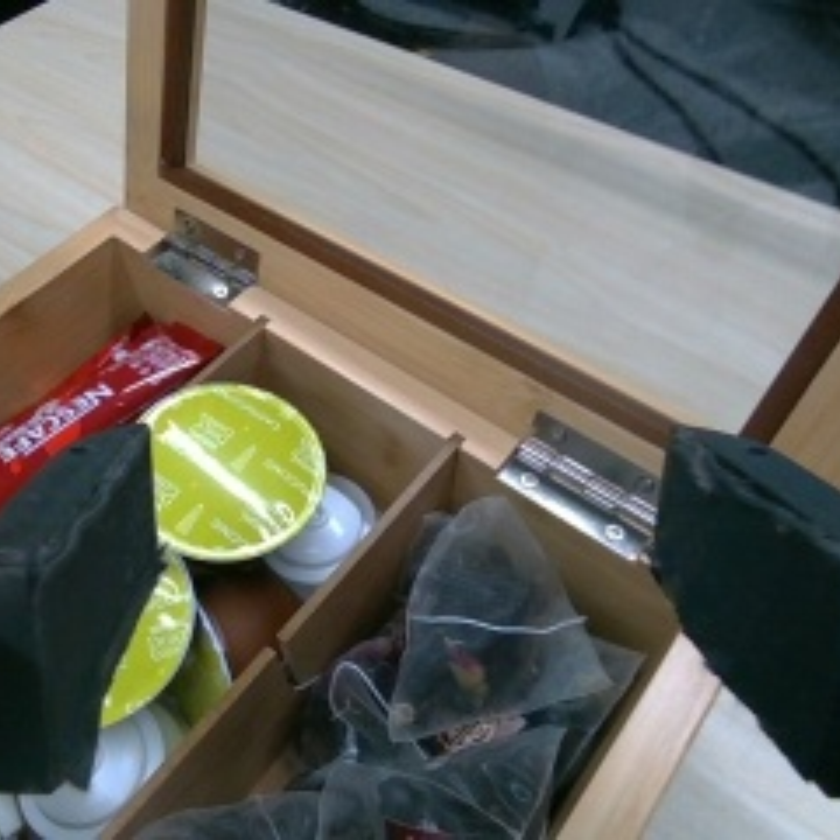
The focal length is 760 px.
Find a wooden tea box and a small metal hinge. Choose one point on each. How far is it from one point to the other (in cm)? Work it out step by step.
Wooden tea box: pixel (610, 337), depth ≈ 18.5 cm
Small metal hinge: pixel (582, 481), depth ≈ 18.9 cm
Offset in the image plane ≈ 3.6 cm
Depth offset = 18.9 − 18.5 = 0.4 cm
Total distance = √(offset in the image plane² + depth offset²) = √(3.6² + 0.4²) = 3.6 cm
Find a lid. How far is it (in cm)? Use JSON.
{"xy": [680, 299], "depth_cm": 17.5}
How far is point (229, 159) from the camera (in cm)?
23.6
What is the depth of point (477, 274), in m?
0.201
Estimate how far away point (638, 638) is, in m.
0.193
